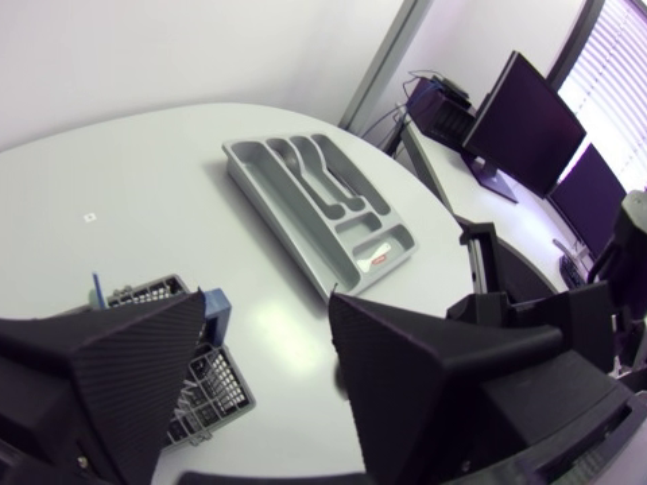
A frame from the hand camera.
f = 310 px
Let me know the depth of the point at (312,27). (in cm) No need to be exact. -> It's about 76cm away.
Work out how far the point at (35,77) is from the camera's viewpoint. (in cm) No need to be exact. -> I'd say 31cm.
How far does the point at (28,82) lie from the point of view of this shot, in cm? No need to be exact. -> About 30cm from the camera.
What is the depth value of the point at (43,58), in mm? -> Roughly 296mm.
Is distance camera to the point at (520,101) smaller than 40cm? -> no
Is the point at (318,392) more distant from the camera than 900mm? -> no
